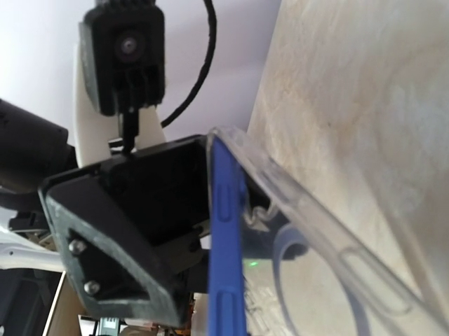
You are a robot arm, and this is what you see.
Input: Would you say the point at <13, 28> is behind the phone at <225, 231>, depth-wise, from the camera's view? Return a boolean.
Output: true
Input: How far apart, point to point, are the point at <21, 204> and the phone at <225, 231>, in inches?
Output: 9.7 inches
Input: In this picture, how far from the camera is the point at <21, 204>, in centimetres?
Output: 27.1 centimetres
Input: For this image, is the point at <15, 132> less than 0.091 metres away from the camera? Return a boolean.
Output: false
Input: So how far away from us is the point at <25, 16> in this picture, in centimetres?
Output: 47.1 centimetres
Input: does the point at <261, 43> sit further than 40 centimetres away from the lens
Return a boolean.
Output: true
